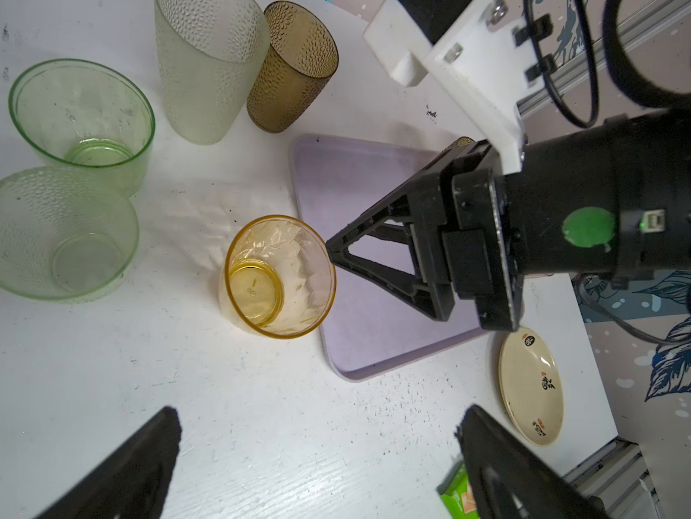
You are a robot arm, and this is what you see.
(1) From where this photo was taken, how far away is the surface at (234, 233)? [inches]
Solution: 11.1
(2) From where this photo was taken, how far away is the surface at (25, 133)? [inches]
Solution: 5.8
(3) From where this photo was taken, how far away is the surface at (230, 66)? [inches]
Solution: 7.7
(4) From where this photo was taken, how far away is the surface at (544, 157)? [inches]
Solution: 5.0
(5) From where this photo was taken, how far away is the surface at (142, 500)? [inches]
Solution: 3.0
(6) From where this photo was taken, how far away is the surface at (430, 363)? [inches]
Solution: 15.1
